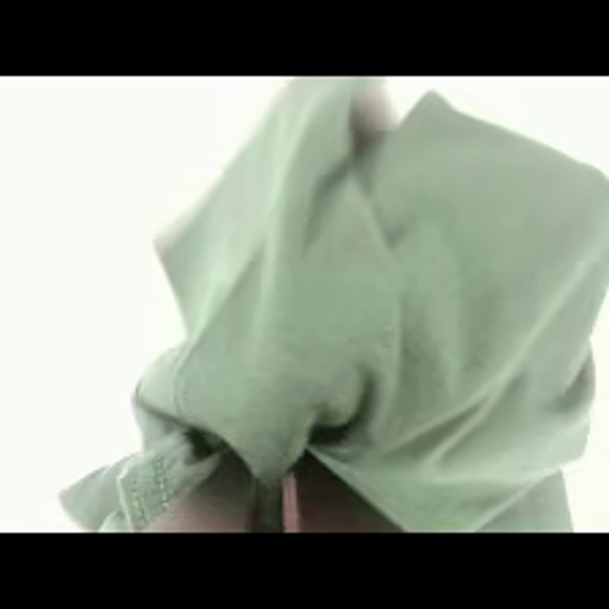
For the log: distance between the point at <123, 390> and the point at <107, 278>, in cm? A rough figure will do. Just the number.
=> 7
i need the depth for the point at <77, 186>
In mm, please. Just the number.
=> 361
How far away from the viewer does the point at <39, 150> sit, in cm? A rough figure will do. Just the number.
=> 37
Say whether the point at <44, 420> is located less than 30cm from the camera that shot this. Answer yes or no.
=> no
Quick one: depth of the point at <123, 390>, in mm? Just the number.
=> 378
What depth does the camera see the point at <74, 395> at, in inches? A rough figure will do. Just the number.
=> 15
